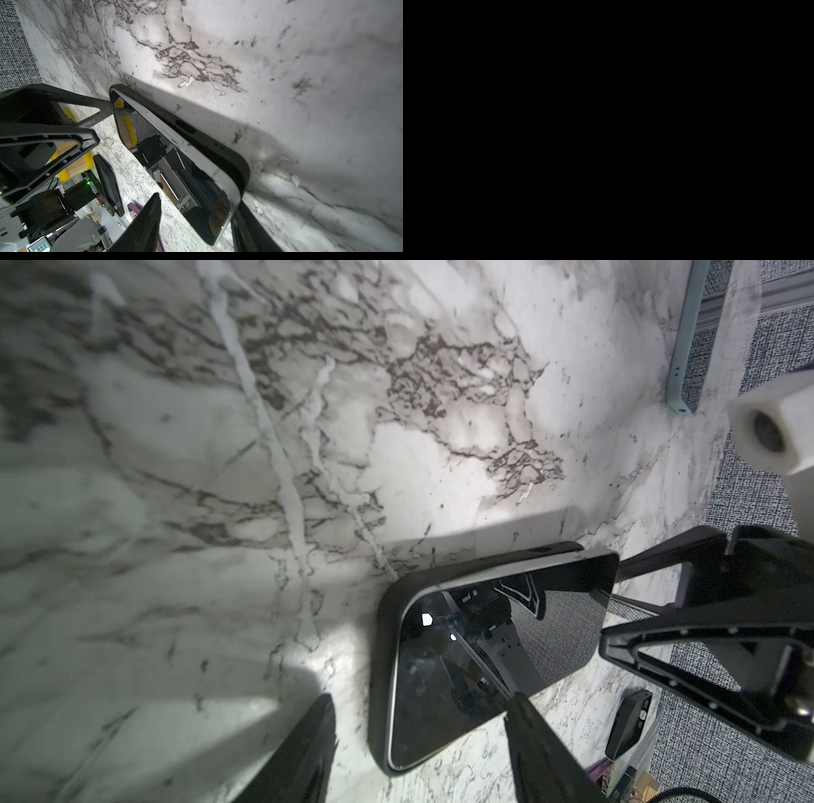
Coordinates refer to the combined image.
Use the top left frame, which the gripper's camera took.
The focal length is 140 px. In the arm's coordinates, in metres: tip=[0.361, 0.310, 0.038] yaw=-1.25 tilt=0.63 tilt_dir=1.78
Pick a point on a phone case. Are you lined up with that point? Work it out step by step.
Phone case: pixel (219, 157)
Where the gripper would land, going straight down: (200, 192)
Offset right in the picture ≈ 0.010 m
Offset up in the picture ≈ 0.031 m
Picture right, in the arm's axes = (cos(yaw), sin(yaw)) = (cos(-1.25), sin(-1.25)) = (0.315, -0.949)
Picture up, in the arm's axes = (-sin(yaw), cos(yaw)) = (0.949, 0.315)
Move = offset right × picture right + offset up × picture up = 0.010 × (0.315, -0.949) + 0.031 × (0.949, 0.315) = (0.033, 0.000) m
Target = tip + move = (0.361, 0.310) + (0.033, 0.000) = (0.394, 0.310) m
Distance to move = √(0.033² + 0.000²) = 0.033 m
Lined up (within 0.02 m)? 0.033 ≥ 0.02, so no
